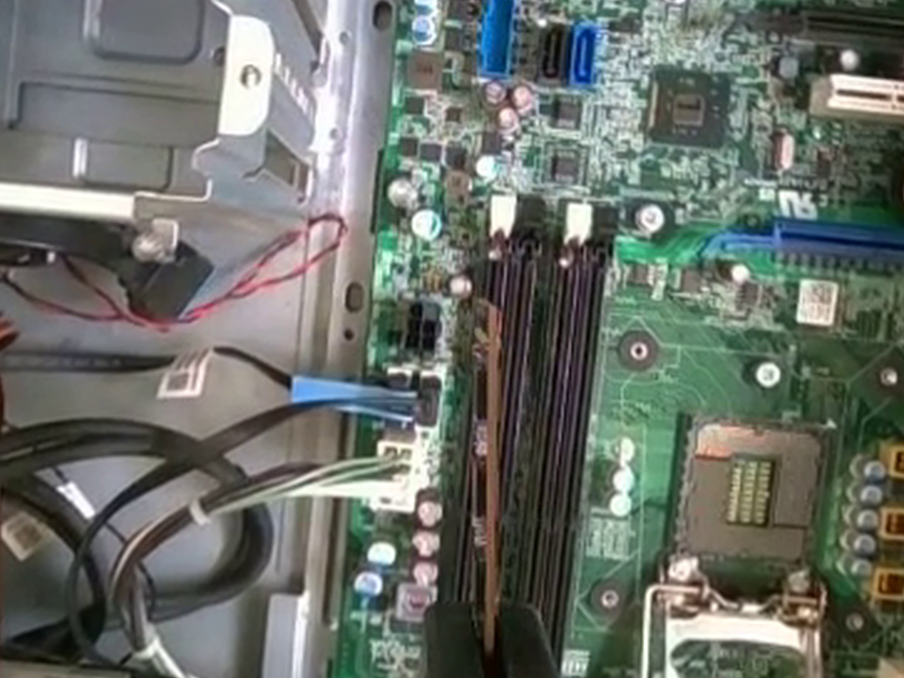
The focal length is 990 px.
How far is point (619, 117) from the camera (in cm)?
28.4
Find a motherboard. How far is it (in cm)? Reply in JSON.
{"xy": [791, 321], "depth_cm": 28.8}
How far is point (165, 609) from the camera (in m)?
0.301
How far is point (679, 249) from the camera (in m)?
0.286
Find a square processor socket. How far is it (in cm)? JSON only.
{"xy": [751, 478], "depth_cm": 29.1}
